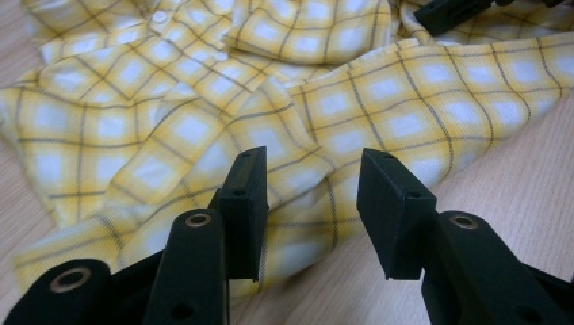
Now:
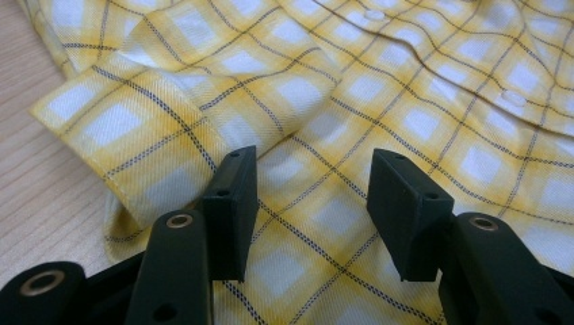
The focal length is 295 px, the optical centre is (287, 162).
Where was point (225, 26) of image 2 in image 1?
[177, 160]
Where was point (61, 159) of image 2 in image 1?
hidden
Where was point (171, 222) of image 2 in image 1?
on the gripper
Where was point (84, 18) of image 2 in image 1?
[62, 170]
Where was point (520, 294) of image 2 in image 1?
on the gripper
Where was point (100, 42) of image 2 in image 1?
[77, 189]
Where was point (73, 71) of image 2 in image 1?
[59, 217]
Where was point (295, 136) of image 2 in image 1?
hidden
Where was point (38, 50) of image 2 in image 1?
[32, 193]
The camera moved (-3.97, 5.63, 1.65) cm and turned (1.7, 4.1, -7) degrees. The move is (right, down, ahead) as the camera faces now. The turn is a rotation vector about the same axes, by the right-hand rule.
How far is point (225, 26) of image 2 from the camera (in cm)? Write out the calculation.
Match in image 1: (177, 160)
Lens distortion: small
With the camera's turn undone = (177, 160) rotated by (-1.7, -4.1, 7) degrees = (153, 154)
Parallax in y = 154 - 26 = 128 px
Pixels from centre = 154 - 162 = -8 px
Depth = (focal length * move down - pixels from centre * move ahead) / parallax = (295 * 5.63 - (-8) * 1.65) / 128 = (1660.85 - (-13.2)) / 128 = 1674.05 / 128 = 13.1 cm
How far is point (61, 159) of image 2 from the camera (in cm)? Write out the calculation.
Match in image 1: hidden, so can't triangulate
Depth by eye ≈ 11.2 cm
